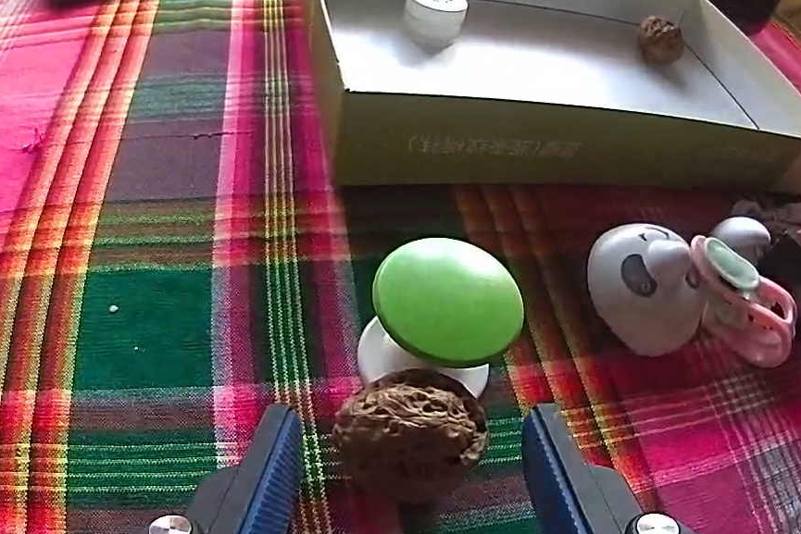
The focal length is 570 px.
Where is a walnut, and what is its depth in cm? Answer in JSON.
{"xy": [407, 436], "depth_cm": 10.4}
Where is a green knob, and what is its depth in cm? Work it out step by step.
Position in the image: (448, 302)
Endpoints: (379, 265), (514, 338)
Size in pixels = √((514 − 379)² + (338 − 265)²) = 153 px
Physical size ≈ 3.3 cm
Depth = focal length × physical size / size in pixels = 570 × 3.3 / 153 = 12.3 cm
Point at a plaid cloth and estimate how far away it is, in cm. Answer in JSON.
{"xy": [78, 240], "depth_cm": 14.7}
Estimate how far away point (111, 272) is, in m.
0.14
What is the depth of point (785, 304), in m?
0.16
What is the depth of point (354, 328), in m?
0.15
